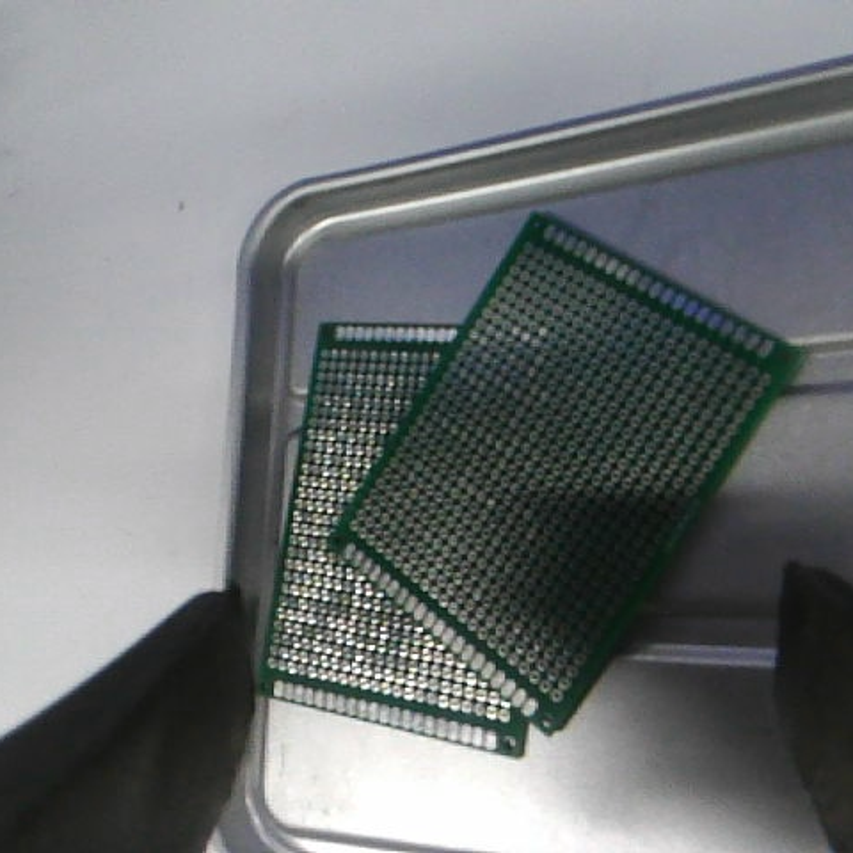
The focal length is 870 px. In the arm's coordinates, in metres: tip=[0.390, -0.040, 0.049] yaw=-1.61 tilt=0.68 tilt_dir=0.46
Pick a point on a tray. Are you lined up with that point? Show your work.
Tray: at (644, 150)
Going straight down, the gripper lands at: (606, 636)
Error right in the image: about 0.012 m
Error up in the image: about 0.093 m
Image right, in the arm's axes = (cos(yaw), sin(yaw)) = (cos(-1.61), sin(-1.61)) = (-0.039, -0.999)
Image up, in the arm's axes = (-sin(yaw), cos(yaw)) = (0.999, -0.039)
Move = error right * image right + error up * image up = 0.012 * (-0.039, -0.999) + 0.093 * (0.999, -0.039) = (0.092, -0.016) m
Goal = tip + move = (0.390, -0.040) + (0.092, -0.016) = (0.482, -0.056) m
Length of the move = sqrt(0.092^2 + (-0.016)^2) = 0.093 m
Lined up (within 0.02 m)? 0.093 >= 0.02, so no
